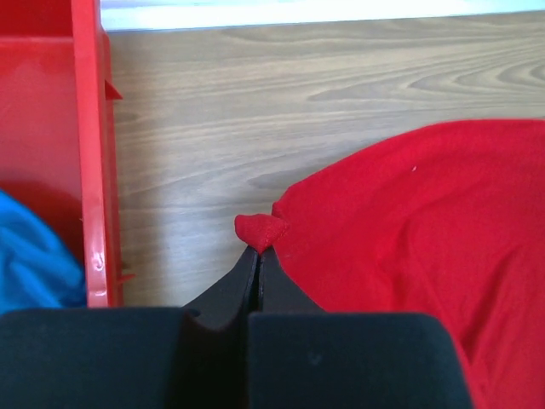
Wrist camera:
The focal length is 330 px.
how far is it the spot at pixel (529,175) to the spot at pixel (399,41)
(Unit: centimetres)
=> 17.5 cm
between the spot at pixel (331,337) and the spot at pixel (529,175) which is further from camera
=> the spot at pixel (529,175)
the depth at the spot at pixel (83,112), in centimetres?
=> 20.1 cm
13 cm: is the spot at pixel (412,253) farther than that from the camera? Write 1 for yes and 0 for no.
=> 1
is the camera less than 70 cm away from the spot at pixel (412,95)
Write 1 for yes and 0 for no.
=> 1
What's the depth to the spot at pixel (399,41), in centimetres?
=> 31.1 cm
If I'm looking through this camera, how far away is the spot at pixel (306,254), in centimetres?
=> 27.2 cm
